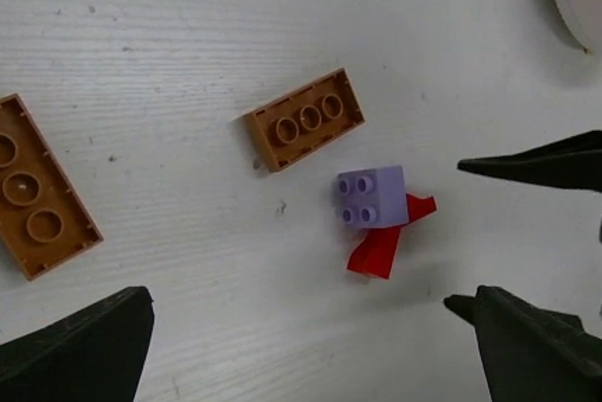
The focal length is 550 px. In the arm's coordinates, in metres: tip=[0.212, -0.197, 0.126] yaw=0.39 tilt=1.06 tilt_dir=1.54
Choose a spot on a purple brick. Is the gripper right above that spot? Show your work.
Purple brick: at (371, 195)
Where the gripper would land: (162, 281)
Gap right in the picture ≈ 0.102 m
Gap up in the picture ≈ 0.043 m
Picture right, in the arm's axes = (cos(yaw), sin(yaw)) = (cos(0.39), sin(0.39)) = (0.925, 0.380)
Picture up, in the arm's axes = (-sin(yaw), cos(yaw)) = (-0.380, 0.925)
Move = gap right × picture right + gap up × picture up = 0.102 × (0.925, 0.380) + 0.043 × (-0.380, 0.925) = (0.078, 0.079) m
Goal = tip + move = (0.212, -0.197) + (0.078, 0.079) = (0.290, -0.118) m
Length of the move = √(0.078² + 0.079²) = 0.111 m
Lined up (within 0.02 m)? 0.111 ≥ 0.02, so no
